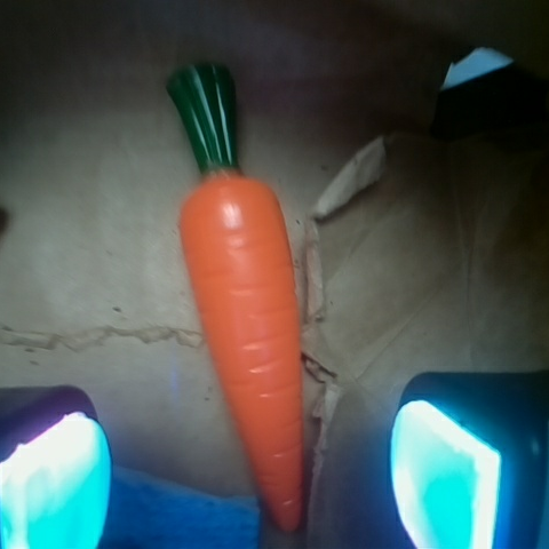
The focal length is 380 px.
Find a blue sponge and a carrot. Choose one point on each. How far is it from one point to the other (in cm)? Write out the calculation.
Blue sponge: at (183, 517), depth ~ 8.4 cm
Carrot: at (243, 332), depth ~ 9.4 cm
Offset across the image ~ 4.3 cm
Depth offset = 9.4 - 8.4 = 1.0 cm
Total distance = sqrt(offset across the image**2 + depth offset**2) = sqrt(4.3**2 + 1.0**2) = 4.4 cm
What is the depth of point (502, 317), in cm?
10.9
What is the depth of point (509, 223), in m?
0.10
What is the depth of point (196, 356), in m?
0.11
